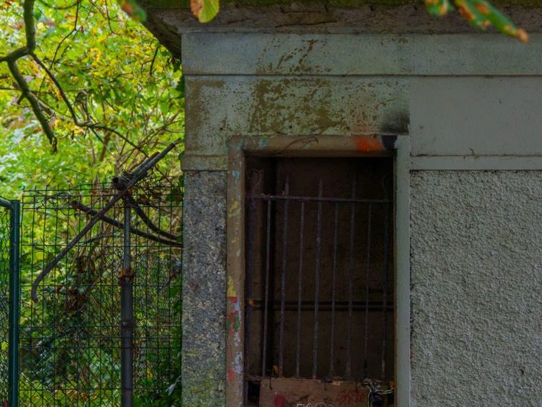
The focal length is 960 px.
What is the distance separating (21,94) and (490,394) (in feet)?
20.2

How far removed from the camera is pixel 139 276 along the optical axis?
6075 millimetres

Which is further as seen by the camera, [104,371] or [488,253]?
[104,371]

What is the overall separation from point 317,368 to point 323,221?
36.5 inches

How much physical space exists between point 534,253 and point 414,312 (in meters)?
0.70

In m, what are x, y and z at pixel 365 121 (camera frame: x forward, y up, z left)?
(5.04, 0.43, -0.50)

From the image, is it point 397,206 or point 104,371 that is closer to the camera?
point 397,206

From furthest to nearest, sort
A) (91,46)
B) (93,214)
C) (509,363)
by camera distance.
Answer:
(91,46)
(93,214)
(509,363)

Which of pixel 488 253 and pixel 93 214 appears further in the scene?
pixel 93 214

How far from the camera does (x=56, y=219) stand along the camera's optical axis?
248 inches

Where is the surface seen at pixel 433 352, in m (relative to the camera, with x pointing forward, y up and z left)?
(4.96, -0.78, -0.85)

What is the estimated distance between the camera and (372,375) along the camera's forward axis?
6058 millimetres

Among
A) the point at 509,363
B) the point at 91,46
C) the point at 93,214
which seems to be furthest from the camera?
the point at 91,46

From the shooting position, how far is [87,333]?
6149 mm

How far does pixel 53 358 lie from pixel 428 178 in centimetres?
273

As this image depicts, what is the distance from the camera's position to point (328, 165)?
601 cm

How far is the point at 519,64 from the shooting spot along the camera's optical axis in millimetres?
4958

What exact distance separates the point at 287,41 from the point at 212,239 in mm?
1115

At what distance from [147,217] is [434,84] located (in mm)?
2004

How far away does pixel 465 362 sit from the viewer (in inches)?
195

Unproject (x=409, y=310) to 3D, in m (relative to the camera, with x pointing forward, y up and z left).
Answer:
(4.99, -0.56, -0.72)

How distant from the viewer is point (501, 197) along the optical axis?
495cm

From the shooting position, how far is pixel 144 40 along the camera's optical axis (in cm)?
1104
